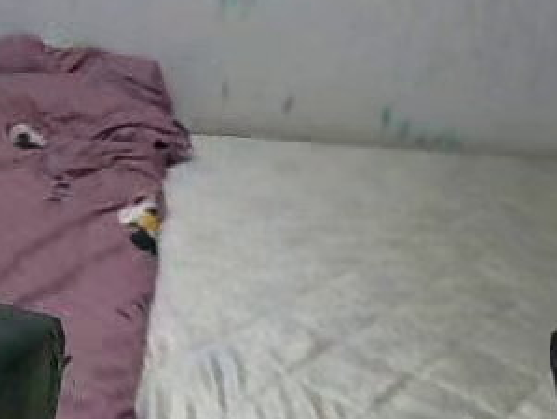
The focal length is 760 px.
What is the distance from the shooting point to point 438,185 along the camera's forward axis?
127.7cm

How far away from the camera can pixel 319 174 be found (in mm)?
1267

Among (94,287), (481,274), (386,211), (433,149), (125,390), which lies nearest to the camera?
(125,390)

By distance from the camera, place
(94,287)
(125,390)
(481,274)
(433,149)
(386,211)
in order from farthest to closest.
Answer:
(433,149) > (386,211) > (481,274) > (94,287) > (125,390)

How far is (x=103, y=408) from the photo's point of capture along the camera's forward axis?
645 mm

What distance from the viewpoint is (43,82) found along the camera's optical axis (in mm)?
1228

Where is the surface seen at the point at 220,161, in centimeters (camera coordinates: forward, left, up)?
(127.4, 9.7, 7.9)

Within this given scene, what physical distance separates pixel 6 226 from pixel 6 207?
0.141 ft

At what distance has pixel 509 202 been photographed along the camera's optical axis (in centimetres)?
123.9

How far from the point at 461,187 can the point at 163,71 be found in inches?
21.81

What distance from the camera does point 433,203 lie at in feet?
3.930

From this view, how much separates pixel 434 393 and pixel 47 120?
0.730m

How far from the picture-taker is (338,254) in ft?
3.313

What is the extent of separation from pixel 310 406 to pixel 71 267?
0.326m

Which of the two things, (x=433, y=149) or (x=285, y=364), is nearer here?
(x=285, y=364)

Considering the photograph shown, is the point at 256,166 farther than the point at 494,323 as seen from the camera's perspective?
Yes

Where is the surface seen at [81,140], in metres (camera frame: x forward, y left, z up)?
(1.144, 0.298, 0.103)

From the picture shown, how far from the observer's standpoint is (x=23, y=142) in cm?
111.1

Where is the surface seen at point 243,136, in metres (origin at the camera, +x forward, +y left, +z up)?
(1.394, 0.065, 0.130)

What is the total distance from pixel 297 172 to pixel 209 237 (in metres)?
0.292

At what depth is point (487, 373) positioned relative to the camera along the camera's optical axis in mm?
791

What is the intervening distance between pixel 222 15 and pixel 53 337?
1295mm

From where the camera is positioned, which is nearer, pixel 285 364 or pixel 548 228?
pixel 285 364
